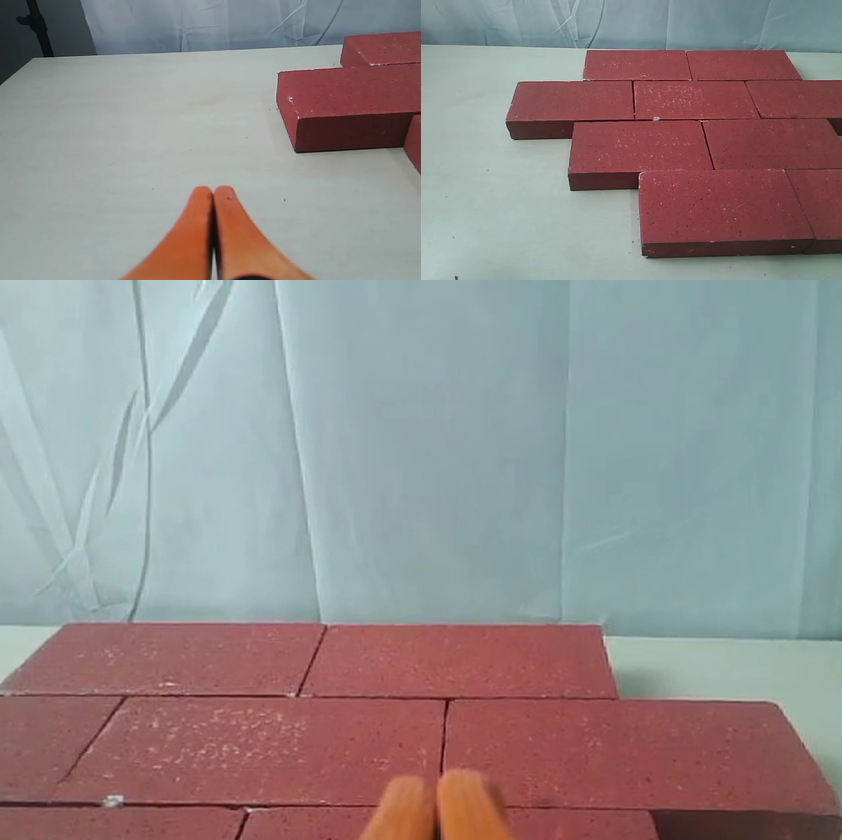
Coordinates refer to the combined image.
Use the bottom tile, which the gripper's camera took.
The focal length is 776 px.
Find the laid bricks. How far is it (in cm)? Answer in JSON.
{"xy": [256, 746], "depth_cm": 52.9}
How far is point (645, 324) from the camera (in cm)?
64.9
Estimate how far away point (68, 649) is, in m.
0.658
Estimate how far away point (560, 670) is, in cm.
61.0
